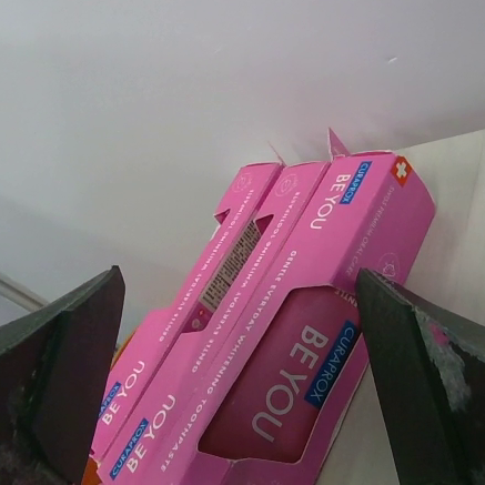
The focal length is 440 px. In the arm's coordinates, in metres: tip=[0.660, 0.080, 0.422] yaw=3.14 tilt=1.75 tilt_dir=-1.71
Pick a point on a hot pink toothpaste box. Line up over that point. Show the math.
Hot pink toothpaste box: at (261, 418)
Spot straight below the gripper: (269, 307)
Offset right in the image ≈ -0.015 m
Offset up in the image ≈ -0.032 m
Image right, in the arm's axes = (cos(yaw), sin(yaw)) = (cos(3.14), sin(3.14)) = (-1.000, 0.002)
Image up, in the arm's axes = (-sin(yaw), cos(yaw)) = (-0.002, -1.000)
Move = offset right · image right + offset up · image up = -0.015 · (-1.000, 0.002) + (-0.032) · (-0.002, -1.000) = (0.015, 0.032) m
New position = tip + move = (0.660, 0.080) + (0.015, 0.032) = (0.675, 0.112) m
Distance to move = √(0.015² + 0.032²) = 0.035 m
Lined up already (within 0.02 m)? 0.035 ≥ 0.02, so no
